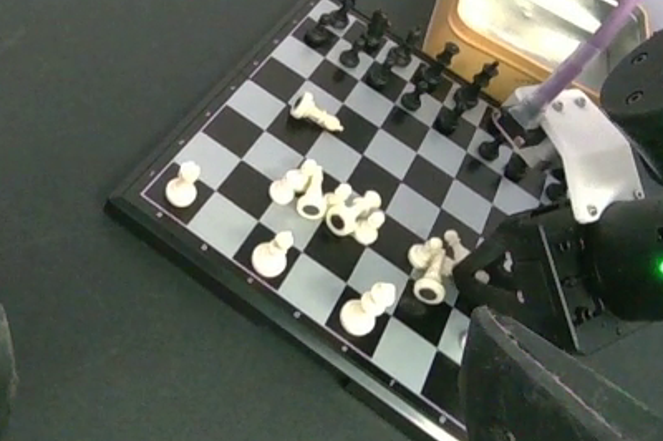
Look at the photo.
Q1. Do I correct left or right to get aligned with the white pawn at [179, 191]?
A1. Left!

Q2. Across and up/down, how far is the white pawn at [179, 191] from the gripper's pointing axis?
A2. Left: 3.7 cm; down: 12.7 cm.

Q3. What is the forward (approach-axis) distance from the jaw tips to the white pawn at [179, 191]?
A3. About 25.1 cm.

